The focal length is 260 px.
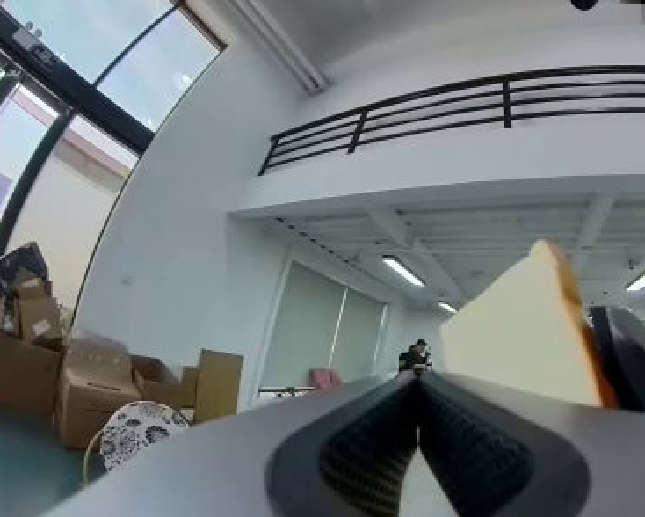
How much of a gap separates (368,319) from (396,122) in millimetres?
4655

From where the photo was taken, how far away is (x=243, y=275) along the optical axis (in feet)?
11.878

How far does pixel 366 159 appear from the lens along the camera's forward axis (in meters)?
2.180

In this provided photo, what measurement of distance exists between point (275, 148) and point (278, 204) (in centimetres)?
140.3

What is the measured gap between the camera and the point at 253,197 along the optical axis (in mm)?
3116

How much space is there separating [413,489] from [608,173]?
14.427ft

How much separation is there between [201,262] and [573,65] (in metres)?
4.570

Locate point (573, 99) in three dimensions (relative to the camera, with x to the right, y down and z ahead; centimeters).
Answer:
(191.8, -131.6, 127.6)

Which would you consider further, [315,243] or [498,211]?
[315,243]

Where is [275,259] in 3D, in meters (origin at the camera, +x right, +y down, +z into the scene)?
(-0.689, 0.014, 3.983)

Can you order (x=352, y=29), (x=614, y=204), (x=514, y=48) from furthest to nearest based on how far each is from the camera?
(x=352, y=29)
(x=514, y=48)
(x=614, y=204)

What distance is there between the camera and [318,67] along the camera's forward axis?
3.794 meters

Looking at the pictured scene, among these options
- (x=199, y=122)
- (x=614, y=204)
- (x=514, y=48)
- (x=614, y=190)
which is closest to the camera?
(x=614, y=190)

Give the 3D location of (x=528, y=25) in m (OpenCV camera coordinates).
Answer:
(2.260, -2.907, 1.878)

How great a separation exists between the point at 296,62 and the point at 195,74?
1.435 meters

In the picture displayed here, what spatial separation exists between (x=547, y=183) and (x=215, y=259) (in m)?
3.442

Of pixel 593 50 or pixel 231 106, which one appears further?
pixel 231 106

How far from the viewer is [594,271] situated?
7.641ft

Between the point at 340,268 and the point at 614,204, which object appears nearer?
the point at 614,204

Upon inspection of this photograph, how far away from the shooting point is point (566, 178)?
42.42 inches

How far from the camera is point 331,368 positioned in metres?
5.142

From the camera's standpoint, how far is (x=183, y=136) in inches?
117.66

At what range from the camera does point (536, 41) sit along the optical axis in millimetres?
1784
